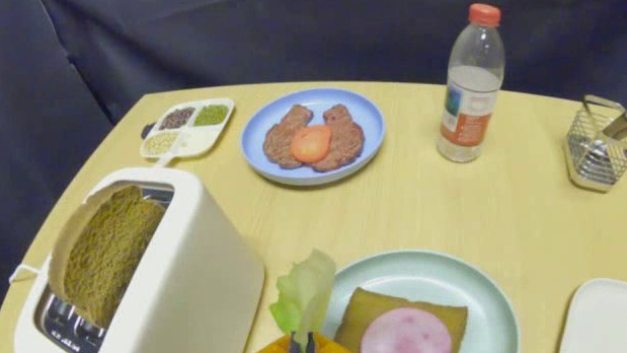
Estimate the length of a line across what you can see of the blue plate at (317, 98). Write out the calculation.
Actual span ≈ 20.5 cm
Opposite edges: (241, 136), (383, 136)
Apparent span = 383 − 241 = 142 px
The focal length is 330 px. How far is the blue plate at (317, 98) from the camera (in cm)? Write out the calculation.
Depth = focal length × actual span / apparent span = 330 × 20.5 / 142 = 47.6 cm
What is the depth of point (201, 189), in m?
0.210
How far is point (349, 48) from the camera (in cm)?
61.4
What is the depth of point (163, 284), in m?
0.173
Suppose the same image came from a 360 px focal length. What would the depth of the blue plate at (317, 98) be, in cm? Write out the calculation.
Depth = focal length × actual span / apparent span = 360 × 20.5 / 142 = 52.0 cm
